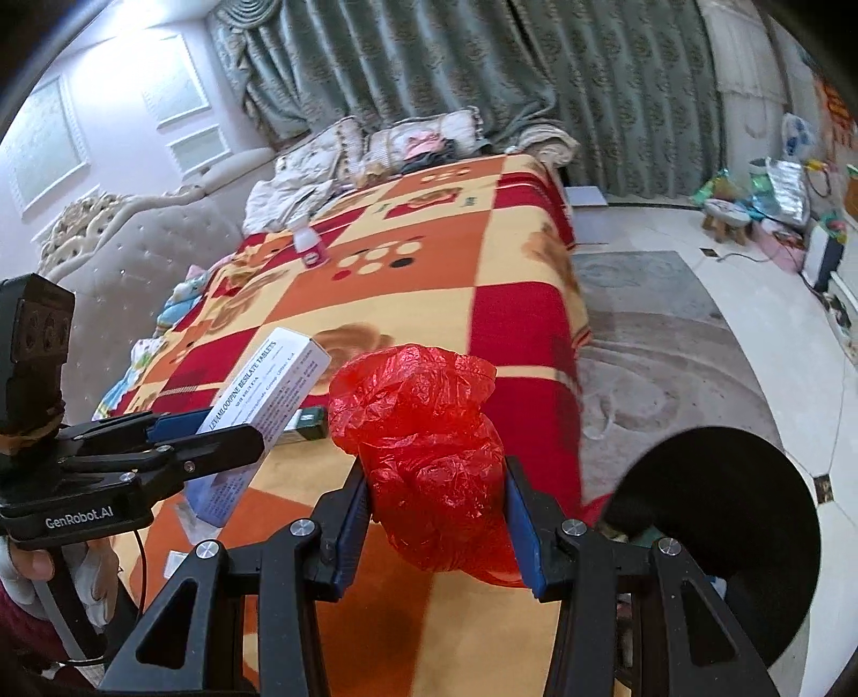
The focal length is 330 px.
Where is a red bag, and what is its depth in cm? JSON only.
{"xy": [403, 407], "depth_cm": 9.8}
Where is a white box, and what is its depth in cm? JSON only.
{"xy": [275, 380], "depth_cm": 14.2}
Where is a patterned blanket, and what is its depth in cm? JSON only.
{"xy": [454, 257], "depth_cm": 42.7}
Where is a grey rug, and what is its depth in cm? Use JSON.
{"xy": [663, 366], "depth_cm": 75.3}
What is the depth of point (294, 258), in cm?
67.4
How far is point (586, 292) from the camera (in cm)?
104.4
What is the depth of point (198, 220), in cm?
121.4
